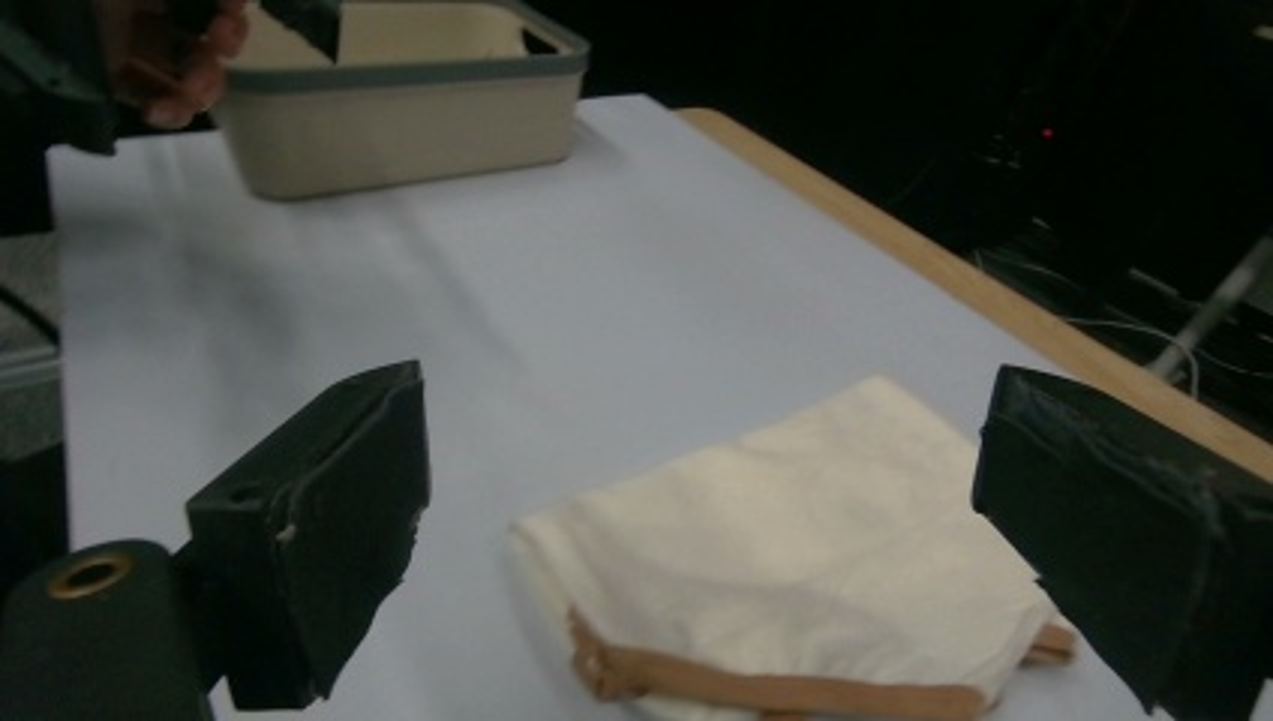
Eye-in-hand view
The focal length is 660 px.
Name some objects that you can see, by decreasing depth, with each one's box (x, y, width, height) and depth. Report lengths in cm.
1. beige plastic bin: [213, 0, 375, 198]; 43.1 cm
2. cream cloth bag: [513, 379, 559, 342]; 27.0 cm

